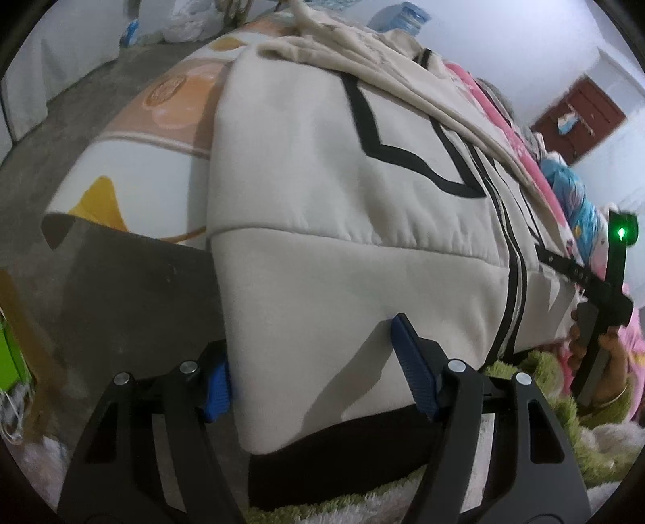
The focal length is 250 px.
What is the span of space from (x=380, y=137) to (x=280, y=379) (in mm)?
147

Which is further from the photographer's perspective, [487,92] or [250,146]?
[487,92]

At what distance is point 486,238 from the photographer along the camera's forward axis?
15.6 cm

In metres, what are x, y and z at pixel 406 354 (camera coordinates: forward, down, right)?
(0.094, 0.040, 0.034)

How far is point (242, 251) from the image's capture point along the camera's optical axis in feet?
0.29

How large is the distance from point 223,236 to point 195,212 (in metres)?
0.02

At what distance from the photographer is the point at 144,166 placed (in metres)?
0.09

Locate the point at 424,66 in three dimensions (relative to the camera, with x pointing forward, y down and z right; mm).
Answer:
(328, -351, 183)

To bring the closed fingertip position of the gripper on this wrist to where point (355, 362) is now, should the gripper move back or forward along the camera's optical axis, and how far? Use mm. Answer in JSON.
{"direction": "back", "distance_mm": 27}

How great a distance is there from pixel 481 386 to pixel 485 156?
1.063ft

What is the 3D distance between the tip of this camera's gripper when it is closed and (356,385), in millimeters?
40

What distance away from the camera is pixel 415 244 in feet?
0.41

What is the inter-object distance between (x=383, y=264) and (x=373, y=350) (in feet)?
0.14

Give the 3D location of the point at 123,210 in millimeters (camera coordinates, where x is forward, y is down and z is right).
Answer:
(77, -19, -84)

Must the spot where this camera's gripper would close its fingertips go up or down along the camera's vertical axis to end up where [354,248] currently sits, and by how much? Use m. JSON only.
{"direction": "up", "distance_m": 0.039}

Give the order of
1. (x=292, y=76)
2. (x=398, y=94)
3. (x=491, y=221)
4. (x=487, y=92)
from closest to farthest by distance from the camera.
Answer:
1. (x=292, y=76)
2. (x=491, y=221)
3. (x=398, y=94)
4. (x=487, y=92)

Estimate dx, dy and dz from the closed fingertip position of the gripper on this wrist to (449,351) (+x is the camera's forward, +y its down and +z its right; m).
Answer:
(0.006, 0.026, 0.080)

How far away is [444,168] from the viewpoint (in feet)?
0.56

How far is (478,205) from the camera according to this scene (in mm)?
165

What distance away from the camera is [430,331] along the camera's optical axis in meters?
0.13

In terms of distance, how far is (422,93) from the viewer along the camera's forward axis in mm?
214

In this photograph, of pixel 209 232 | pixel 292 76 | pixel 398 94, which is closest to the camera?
pixel 209 232

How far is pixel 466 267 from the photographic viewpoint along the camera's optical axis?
140 millimetres

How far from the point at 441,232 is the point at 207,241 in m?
0.12

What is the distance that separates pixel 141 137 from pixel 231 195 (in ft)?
0.21

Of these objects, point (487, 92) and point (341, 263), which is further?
point (487, 92)

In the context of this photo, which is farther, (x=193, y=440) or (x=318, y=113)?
(x=318, y=113)
